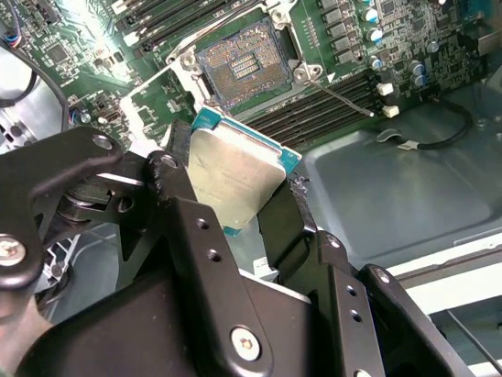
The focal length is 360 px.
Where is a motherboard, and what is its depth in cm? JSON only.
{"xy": [310, 56], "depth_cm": 26.7}
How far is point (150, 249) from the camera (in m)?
0.095
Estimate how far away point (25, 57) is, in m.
0.266
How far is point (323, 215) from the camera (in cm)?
25.2
